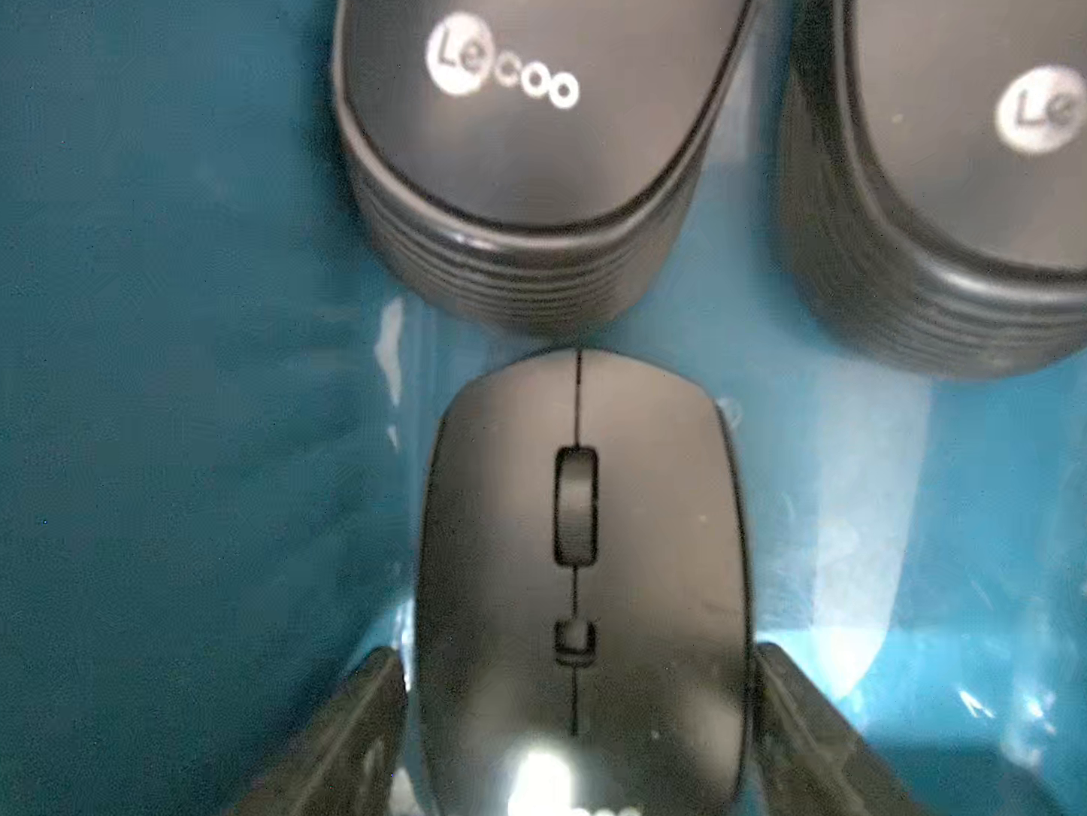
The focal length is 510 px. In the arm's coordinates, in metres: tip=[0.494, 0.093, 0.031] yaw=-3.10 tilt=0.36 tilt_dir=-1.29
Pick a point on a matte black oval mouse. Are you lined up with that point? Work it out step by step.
Matte black oval mouse: pixel (578, 583)
Where the gripper would land: (575, 674)
Offset right in the picture ≈ 0.001 m
Offset up in the picture ≈ 0.024 m
Picture right, in the arm's axes = (cos(yaw), sin(yaw)) = (cos(-3.10), sin(-3.10)) = (-0.999, -0.042)
Picture up, in the arm's axes = (-sin(yaw), cos(yaw)) = (0.042, -0.999)
Move = offset right × picture right + offset up × picture up = 0.001 × (-0.999, -0.042) + 0.024 × (0.042, -0.999) = (0.000, -0.024) m
New position = tip + move = (0.494, 0.093) + (0.000, -0.024) = (0.494, 0.069) m
Distance to move = √(0.000² + (-0.024)²) = 0.024 m
Lined up (within 0.02 m)? 0.024 ≥ 0.02, so no
